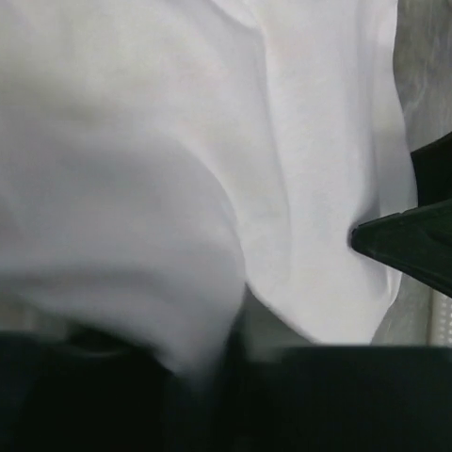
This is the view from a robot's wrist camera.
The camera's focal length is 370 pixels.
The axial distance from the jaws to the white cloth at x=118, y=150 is 5 mm.
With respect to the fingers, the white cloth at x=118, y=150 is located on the left.
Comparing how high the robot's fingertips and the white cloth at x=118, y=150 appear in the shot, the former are lower.
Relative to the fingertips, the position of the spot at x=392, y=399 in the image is lower.
